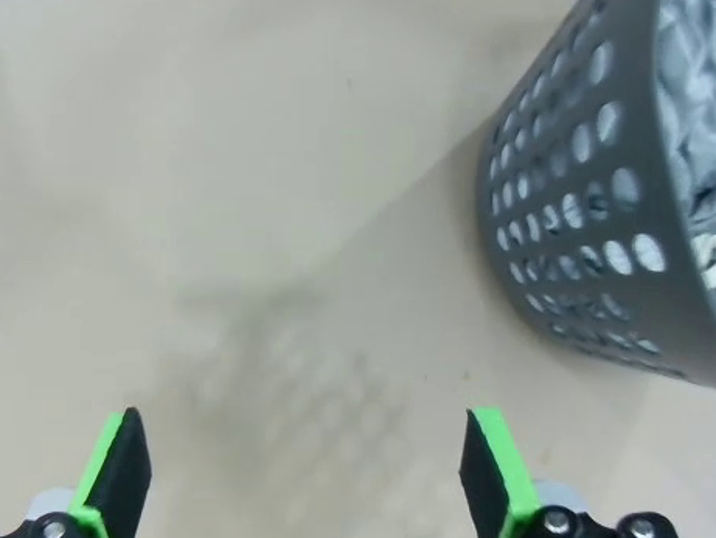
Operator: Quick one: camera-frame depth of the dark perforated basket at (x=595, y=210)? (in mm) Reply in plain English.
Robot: The range from the camera to the dark perforated basket at (x=595, y=210) is 201 mm.
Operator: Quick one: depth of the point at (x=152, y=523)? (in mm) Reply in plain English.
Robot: The range from the camera to the point at (x=152, y=523) is 290 mm.
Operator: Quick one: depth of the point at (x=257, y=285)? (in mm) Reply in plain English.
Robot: The range from the camera to the point at (x=257, y=285) is 317 mm.
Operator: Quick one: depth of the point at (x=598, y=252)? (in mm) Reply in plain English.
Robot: The range from the camera to the point at (x=598, y=252) is 211 mm.
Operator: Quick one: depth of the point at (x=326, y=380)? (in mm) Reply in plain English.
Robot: The range from the camera to the point at (x=326, y=380) is 320 mm.
